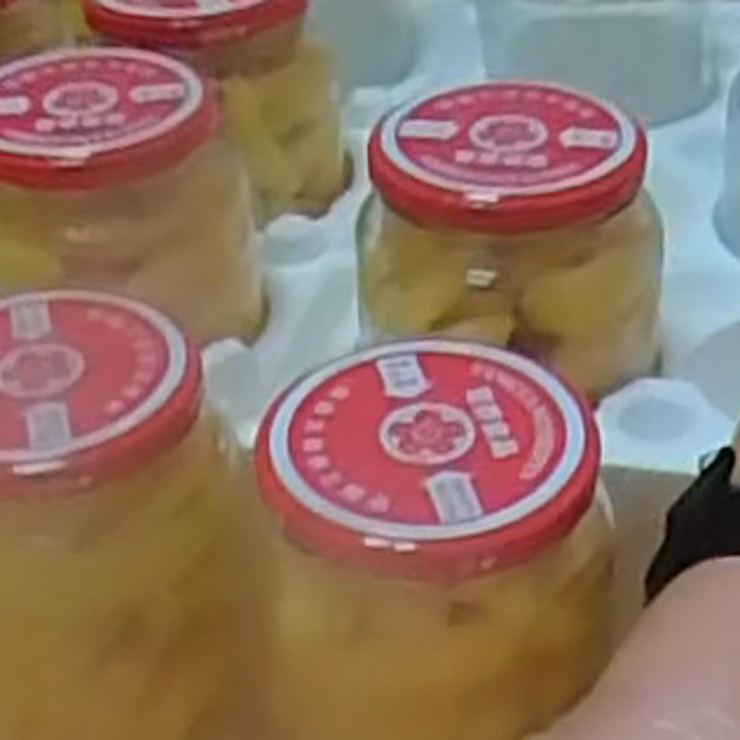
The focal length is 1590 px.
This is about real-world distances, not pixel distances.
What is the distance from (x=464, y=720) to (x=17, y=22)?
310 millimetres

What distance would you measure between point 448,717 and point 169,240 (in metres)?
0.172

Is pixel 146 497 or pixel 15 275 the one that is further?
pixel 15 275

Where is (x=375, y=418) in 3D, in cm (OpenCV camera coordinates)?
(0.1, 1.0, 33.9)

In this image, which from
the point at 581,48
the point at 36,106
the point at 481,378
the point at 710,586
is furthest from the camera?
the point at 581,48

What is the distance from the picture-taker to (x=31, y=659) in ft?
1.187

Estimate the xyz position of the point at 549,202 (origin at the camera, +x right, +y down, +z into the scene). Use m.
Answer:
(0.044, -0.041, 0.393)

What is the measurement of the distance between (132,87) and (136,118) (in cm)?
1.9

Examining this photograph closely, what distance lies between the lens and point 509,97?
0.436 m

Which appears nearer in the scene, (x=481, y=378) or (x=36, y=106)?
(x=481, y=378)

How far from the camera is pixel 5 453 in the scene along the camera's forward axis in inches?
13.46

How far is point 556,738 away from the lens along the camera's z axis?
291mm

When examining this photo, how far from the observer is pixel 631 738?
277 mm

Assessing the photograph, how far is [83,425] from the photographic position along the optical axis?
349 millimetres

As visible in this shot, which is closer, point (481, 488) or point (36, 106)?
point (481, 488)

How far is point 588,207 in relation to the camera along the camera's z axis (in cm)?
39.6

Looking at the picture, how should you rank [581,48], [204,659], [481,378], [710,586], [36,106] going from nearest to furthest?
[710,586]
[481,378]
[204,659]
[36,106]
[581,48]

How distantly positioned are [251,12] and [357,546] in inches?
9.75

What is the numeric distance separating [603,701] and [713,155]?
0.970ft

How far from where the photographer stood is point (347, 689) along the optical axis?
33.1cm

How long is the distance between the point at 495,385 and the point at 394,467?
3.3 cm

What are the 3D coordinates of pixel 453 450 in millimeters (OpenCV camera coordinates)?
(17, 17, 330)

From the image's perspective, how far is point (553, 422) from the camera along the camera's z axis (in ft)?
1.097
